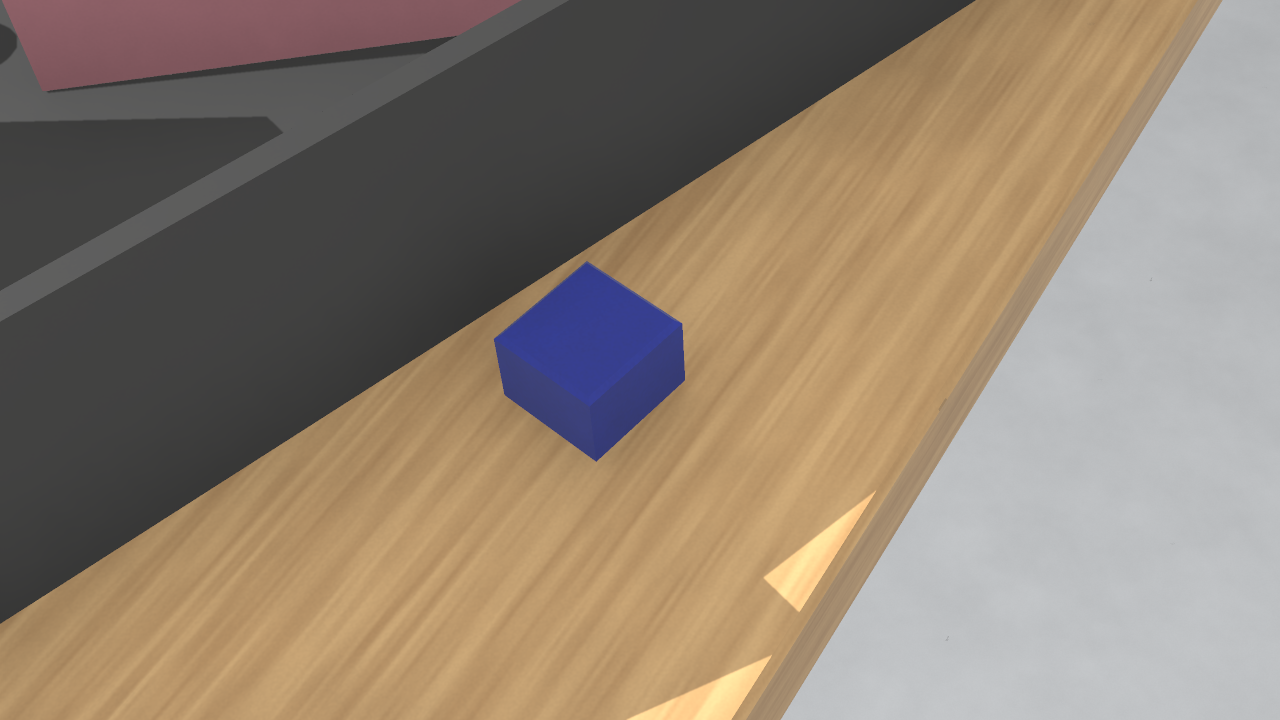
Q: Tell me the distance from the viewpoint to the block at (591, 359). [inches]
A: Approx. 13.8in
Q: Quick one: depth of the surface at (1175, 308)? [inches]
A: Approx. 45.8in
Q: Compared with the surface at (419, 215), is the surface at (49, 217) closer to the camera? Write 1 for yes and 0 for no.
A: 0
